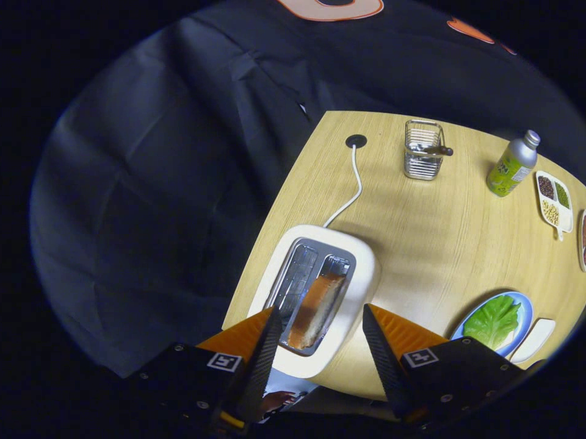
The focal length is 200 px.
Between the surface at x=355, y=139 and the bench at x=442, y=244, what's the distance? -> Somewhere around 369 mm.
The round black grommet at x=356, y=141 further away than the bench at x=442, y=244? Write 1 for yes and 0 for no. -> 1
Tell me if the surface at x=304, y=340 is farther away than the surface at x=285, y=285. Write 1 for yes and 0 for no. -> 0
